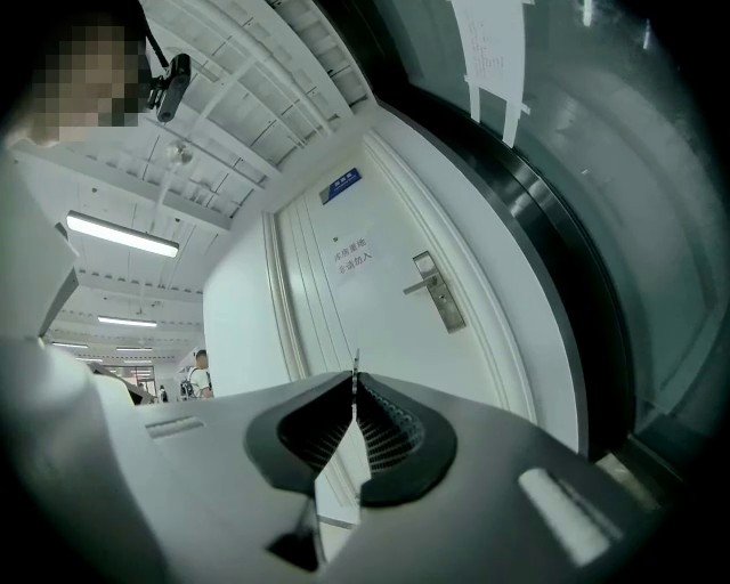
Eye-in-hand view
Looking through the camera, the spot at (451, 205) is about 631 mm away.
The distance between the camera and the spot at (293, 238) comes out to 1083 mm.
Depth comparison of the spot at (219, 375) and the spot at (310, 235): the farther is the spot at (219, 375).
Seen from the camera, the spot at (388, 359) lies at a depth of 694 mm.
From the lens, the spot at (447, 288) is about 624 mm away.
